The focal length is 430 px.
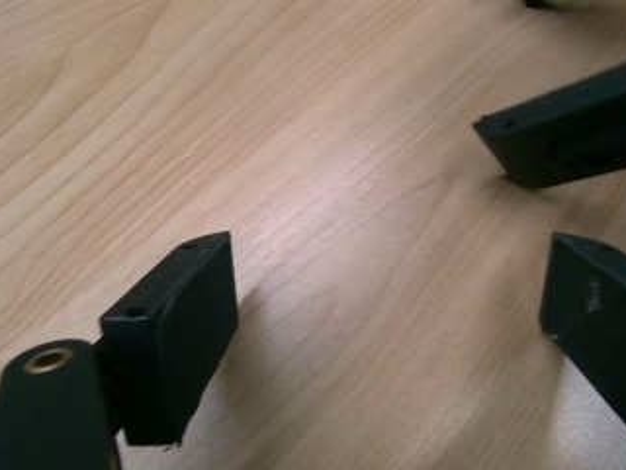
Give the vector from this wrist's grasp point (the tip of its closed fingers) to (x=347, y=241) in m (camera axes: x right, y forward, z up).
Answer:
(-0.010, 0.000, 0.006)

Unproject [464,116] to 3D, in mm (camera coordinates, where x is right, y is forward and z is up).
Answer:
(48, 131, 38)

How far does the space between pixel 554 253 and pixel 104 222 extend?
113mm

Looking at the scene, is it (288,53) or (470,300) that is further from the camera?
(288,53)

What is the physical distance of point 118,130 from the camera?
136 millimetres

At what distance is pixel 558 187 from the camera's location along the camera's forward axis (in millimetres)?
117

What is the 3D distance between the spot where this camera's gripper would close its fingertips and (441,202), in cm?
2.4

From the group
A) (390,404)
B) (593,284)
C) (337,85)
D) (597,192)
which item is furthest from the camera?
(337,85)

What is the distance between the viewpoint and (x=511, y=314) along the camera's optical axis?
0.330 ft

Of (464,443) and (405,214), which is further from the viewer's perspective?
(405,214)

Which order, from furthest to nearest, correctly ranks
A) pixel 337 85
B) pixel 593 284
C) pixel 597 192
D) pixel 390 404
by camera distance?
pixel 337 85, pixel 597 192, pixel 390 404, pixel 593 284

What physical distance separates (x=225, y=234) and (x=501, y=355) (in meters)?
0.07

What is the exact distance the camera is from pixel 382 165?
0.12 meters

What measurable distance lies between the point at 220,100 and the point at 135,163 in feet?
0.11

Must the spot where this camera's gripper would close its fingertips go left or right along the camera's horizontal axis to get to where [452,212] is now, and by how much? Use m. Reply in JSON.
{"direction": "right", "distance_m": 0.020}

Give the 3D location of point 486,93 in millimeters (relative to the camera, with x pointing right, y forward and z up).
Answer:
(57, 136, 47)

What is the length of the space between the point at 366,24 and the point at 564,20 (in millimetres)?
74

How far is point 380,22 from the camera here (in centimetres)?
15.5

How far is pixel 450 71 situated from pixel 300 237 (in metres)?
0.08

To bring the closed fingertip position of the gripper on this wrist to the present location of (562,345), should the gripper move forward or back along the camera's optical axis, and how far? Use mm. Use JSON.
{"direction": "back", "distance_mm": 27}

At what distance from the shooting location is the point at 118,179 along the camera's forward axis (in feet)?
0.42

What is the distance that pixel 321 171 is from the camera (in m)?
0.12

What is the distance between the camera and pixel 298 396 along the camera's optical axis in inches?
3.75

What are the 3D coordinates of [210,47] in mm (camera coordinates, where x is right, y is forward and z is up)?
(-36, 153, 66)

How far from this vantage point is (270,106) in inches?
5.41

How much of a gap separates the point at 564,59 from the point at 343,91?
0.08 metres

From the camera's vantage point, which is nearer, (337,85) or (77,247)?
(77,247)
